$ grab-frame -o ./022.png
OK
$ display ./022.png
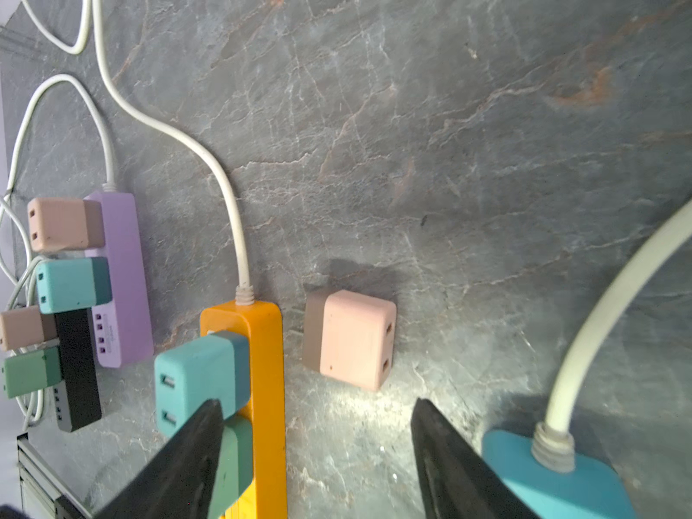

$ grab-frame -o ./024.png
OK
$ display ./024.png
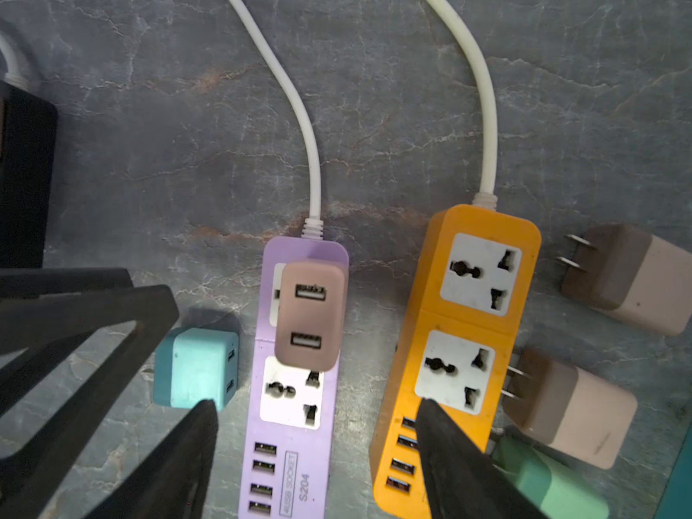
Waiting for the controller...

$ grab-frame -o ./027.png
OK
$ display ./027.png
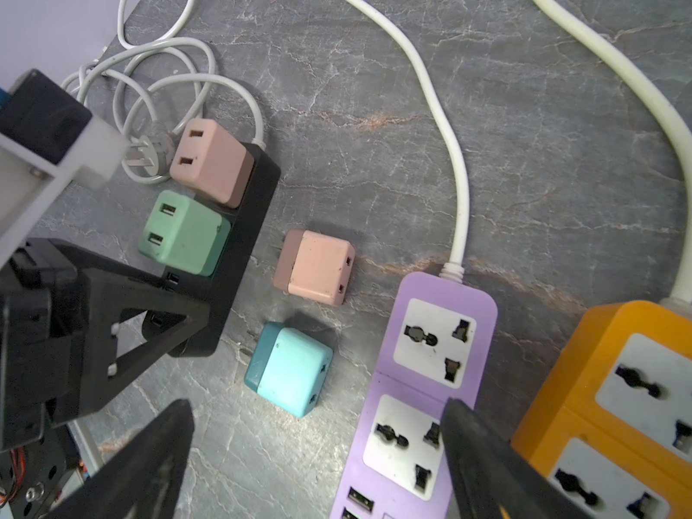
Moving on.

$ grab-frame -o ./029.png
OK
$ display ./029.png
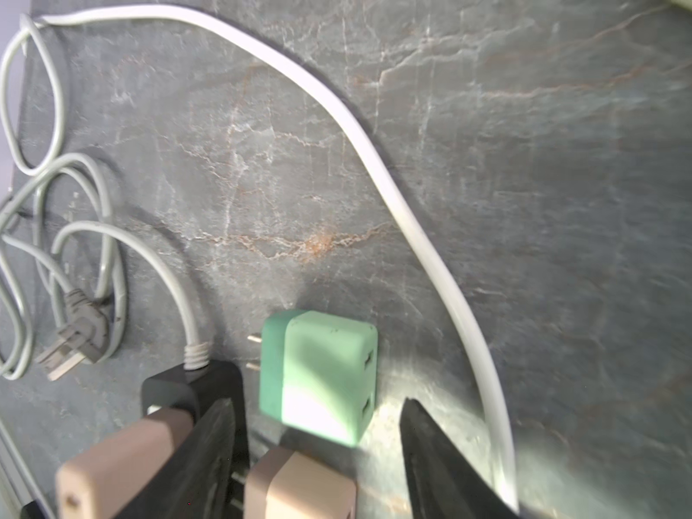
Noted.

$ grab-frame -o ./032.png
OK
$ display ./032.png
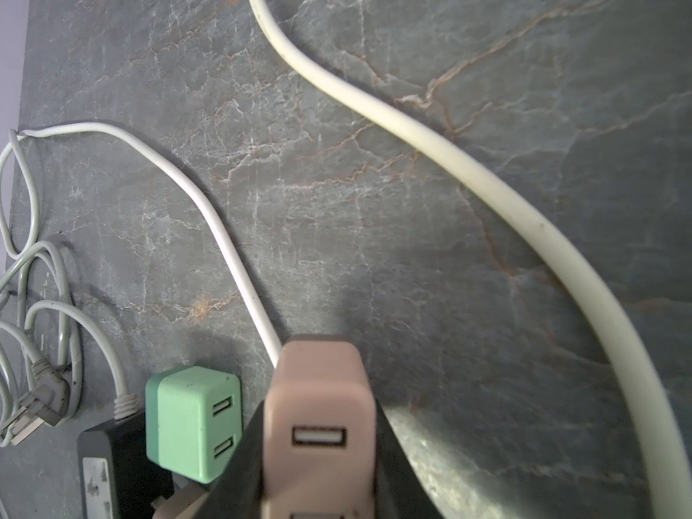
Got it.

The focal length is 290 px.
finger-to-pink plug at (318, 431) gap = 3.0 cm.
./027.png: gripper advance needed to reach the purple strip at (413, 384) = 4.2 cm.
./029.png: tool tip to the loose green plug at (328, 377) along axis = 1.7 cm.
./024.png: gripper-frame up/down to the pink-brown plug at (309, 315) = 1.3 cm up.
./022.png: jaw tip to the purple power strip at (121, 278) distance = 26.3 cm.
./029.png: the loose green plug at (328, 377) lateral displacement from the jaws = 0.6 cm to the right.
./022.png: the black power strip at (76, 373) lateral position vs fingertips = 29.1 cm to the left.
